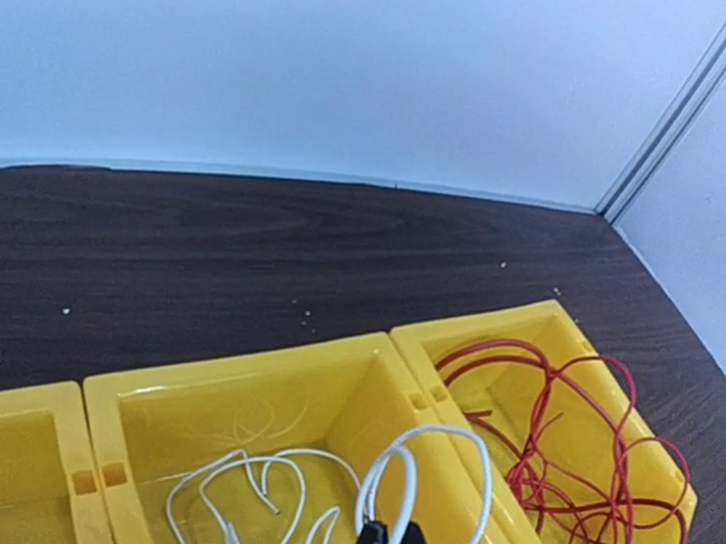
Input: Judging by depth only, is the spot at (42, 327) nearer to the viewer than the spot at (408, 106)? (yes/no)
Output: yes
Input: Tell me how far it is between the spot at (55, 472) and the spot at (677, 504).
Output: 0.276 m
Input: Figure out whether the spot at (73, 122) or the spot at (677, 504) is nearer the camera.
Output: the spot at (677, 504)
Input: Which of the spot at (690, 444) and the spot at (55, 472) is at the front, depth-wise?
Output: the spot at (55, 472)
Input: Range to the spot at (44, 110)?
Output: 0.303 m
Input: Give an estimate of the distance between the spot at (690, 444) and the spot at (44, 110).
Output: 0.589 m
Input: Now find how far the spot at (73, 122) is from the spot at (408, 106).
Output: 0.285 m
